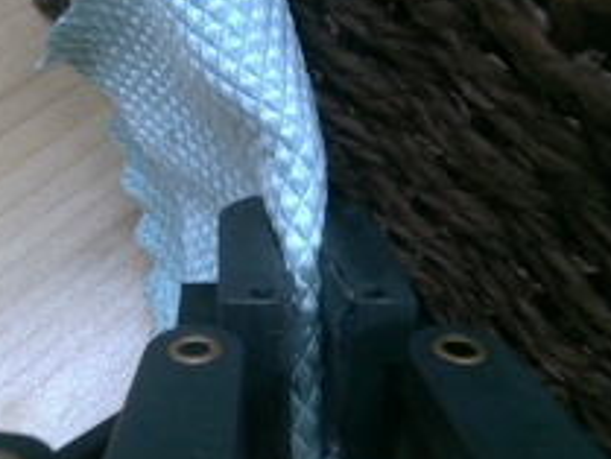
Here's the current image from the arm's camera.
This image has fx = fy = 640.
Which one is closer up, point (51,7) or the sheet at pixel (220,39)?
The sheet at pixel (220,39), by the look of it.
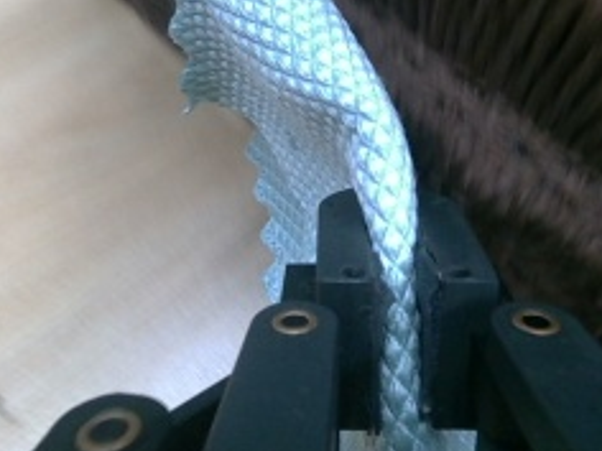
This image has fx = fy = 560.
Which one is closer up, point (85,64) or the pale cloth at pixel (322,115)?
The pale cloth at pixel (322,115), by the look of it.
